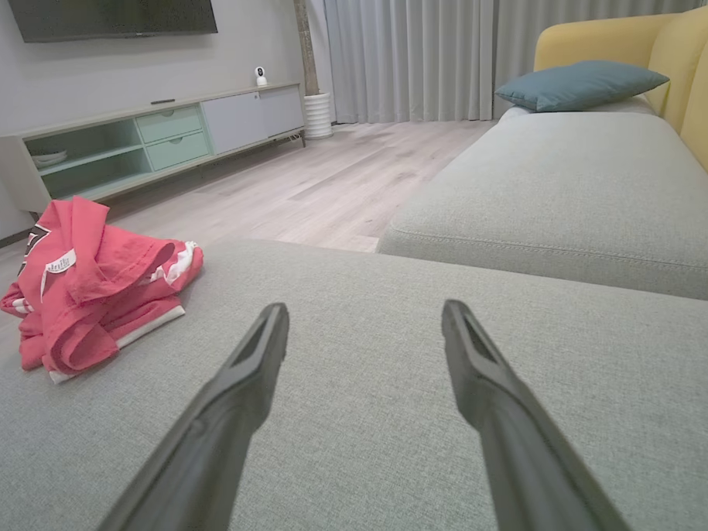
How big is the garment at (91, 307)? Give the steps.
True span ~ 16.5 cm
Opposite edges: (62, 382), (123, 230)
Span in pixels = sqrt((123 - 62)**2 + (382 - 230)**2) = 164 px
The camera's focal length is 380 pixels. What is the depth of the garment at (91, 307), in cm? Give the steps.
Depth = focal length * true span / span in pixels = 380 * 16.5 / 164 = 38.2 cm
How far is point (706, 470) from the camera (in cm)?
20.0
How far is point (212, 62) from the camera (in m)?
2.733
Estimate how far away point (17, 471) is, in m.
0.275
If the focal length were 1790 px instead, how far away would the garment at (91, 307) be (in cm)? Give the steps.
Depth = focal length * true span / span in pixels = 1790 * 16.5 / 164 = 180.1 cm
